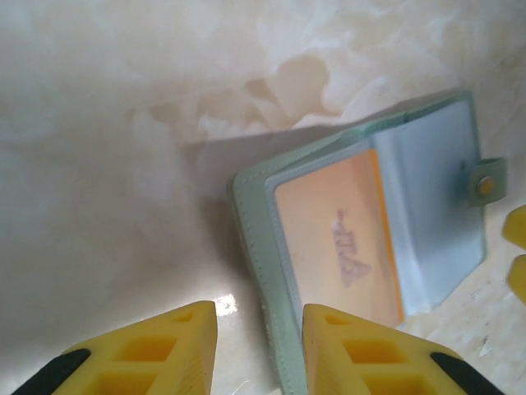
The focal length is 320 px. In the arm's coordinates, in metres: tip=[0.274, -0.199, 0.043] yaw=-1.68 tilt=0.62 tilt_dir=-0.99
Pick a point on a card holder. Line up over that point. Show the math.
Card holder: at (427, 197)
Spot straight below the gripper: (217, 284)
Gap right in the picture ≈ 0.105 m
Gap up in the picture ≈ 0.031 m
Picture right, in the arm's axes = (cos(yaw), sin(yaw)) = (cos(-1.68), sin(-1.68)) = (-0.109, -0.994)
Picture up, in the arm's axes = (-sin(yaw), cos(yaw)) = (0.994, -0.109)
Move = gap right × picture right + gap up × picture up = 0.105 × (-0.109, -0.994) + 0.031 × (0.994, -0.109) = (0.019, -0.108) m
Goal = tip + move = (0.274, -0.199) + (0.019, -0.108) = (0.293, -0.307) m
Length of the move = √(0.019² + (-0.108)²) = 0.110 m
Lined up before moving (within 0.02 m)? 0.110 ≥ 0.02, so no
